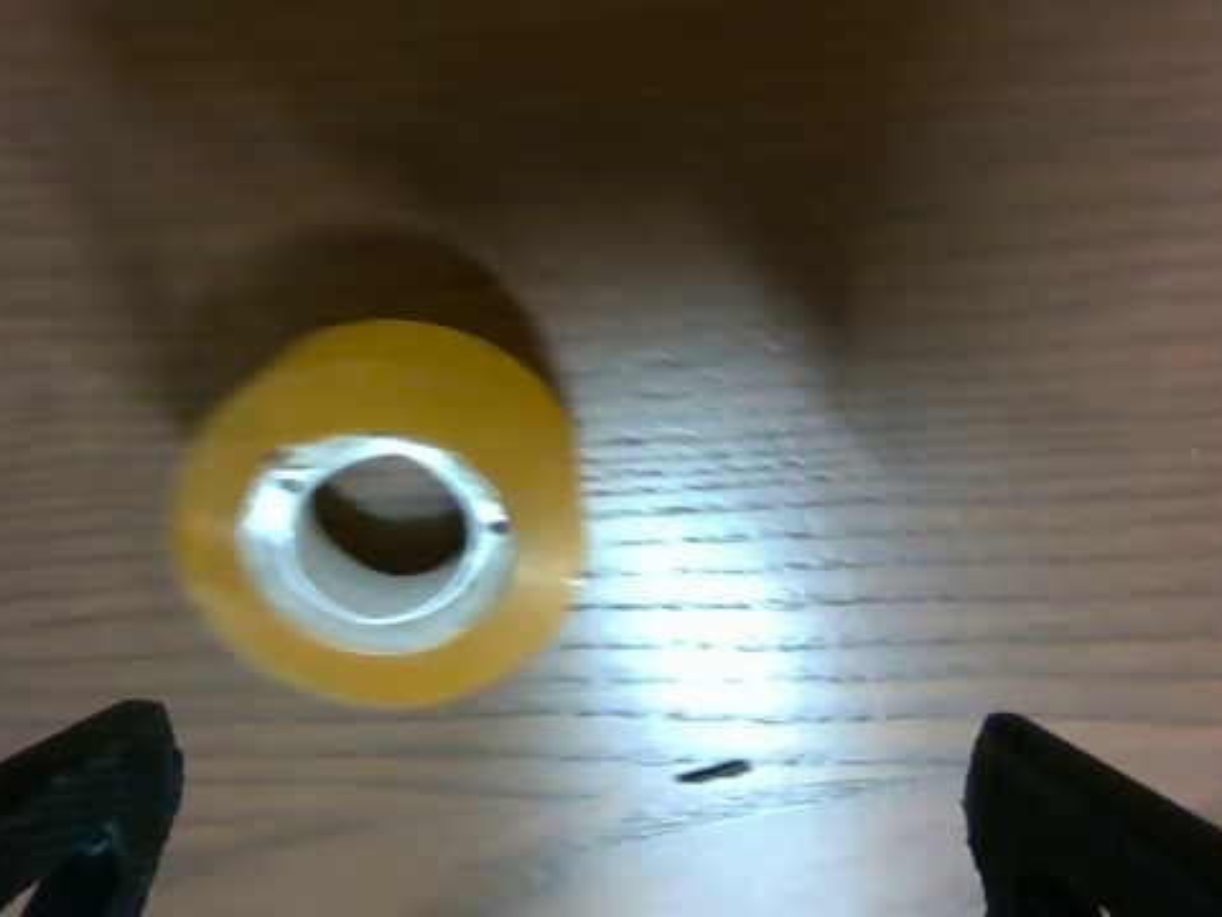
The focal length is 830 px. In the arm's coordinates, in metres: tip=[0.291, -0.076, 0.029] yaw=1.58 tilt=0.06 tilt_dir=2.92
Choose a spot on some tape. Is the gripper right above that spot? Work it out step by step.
Tape: pixel (388, 390)
Going straight down, the gripper lands at: (557, 632)
Gap right in the image: about -0.022 m
Gap up in the image: about 0.035 m
Image right, in the arm's axes = (cos(yaw), sin(yaw)) = (cos(1.58), sin(1.58)) = (-0.009, 1.000)
Image up, in the arm's axes = (-sin(yaw), cos(yaw)) = (-1.000, -0.009)
Move = gap right * image right + gap up * image up = -0.022 * (-0.009, 1.000) + 0.035 * (-1.000, -0.009) = (-0.035, -0.022) m
Target = tip + move = (0.291, -0.076) + (-0.035, -0.022) = (0.256, -0.098) m
Distance to move = sqrt((-0.035)^2 + (-0.022)^2) = 0.041 m
Lined up (within 0.02 m)? 0.041 >= 0.02, so no
